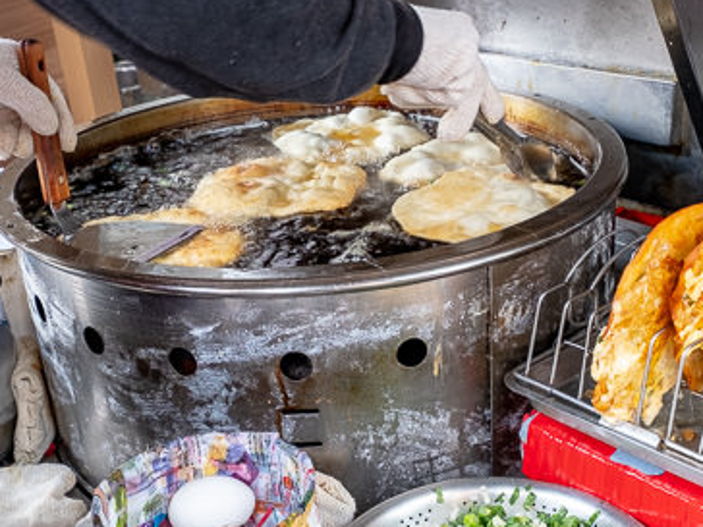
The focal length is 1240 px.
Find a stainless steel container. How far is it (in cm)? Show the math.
Location: (304, 327)
Opposite edges: (37, 338), (553, 315)
Size in the image = √((553 - 37)² + (338 - 315)²) = 517 px
Real size ≈ 42.4 cm
Depth = focal length · real size / size in the image = 1240 · 42.4 / 517 = 101.7 cm
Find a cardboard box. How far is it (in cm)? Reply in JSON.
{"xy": [692, 506], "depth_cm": 88.3}
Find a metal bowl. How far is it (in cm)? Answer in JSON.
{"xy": [439, 514], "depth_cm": 94.7}
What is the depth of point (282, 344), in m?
0.979
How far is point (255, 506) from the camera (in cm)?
91.5
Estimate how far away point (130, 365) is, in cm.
102.8
